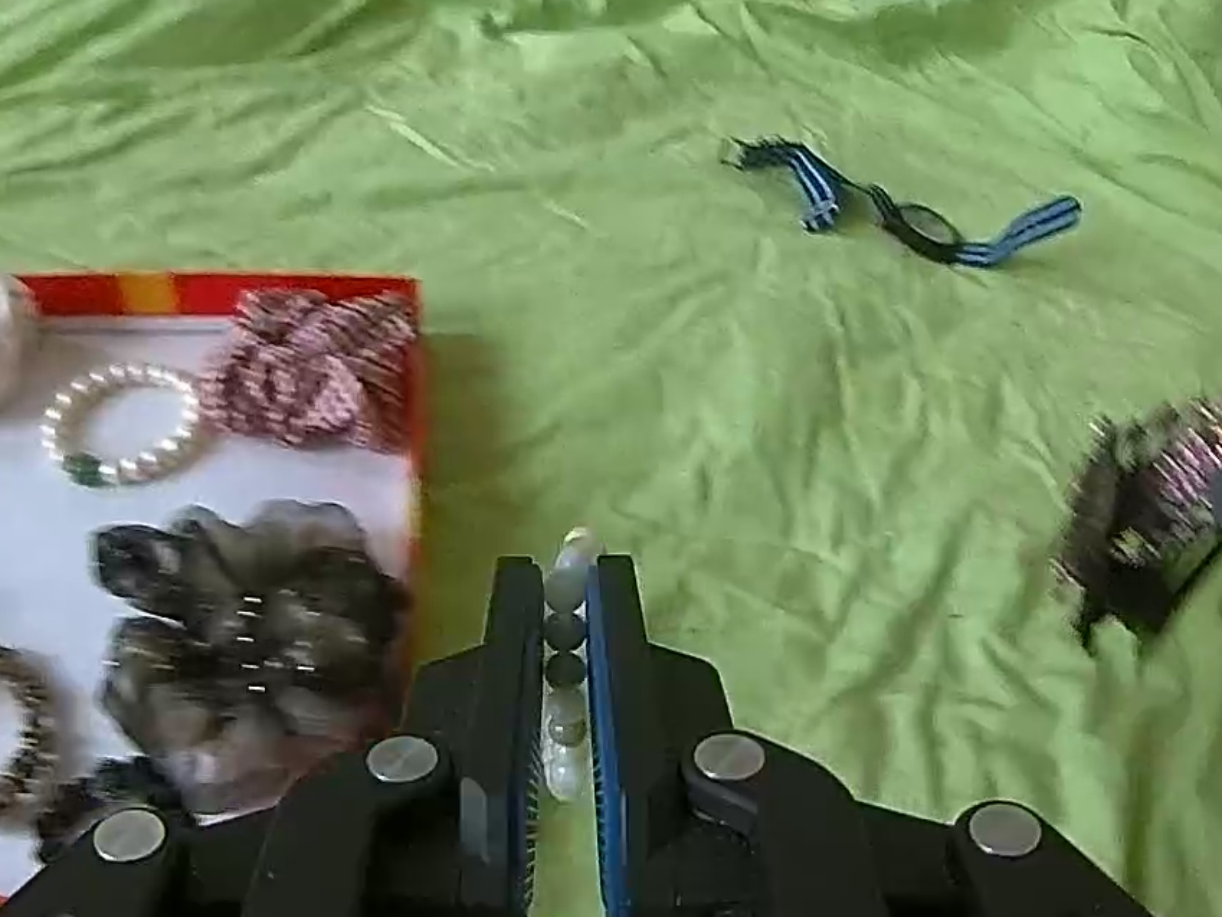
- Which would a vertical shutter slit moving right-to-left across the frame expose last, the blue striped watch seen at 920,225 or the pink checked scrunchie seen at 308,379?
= the pink checked scrunchie
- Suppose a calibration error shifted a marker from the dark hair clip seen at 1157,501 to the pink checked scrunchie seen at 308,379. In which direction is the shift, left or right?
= left
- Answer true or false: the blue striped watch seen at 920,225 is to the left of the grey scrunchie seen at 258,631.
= false
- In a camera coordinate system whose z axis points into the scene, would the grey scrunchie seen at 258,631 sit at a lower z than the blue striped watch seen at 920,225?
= yes
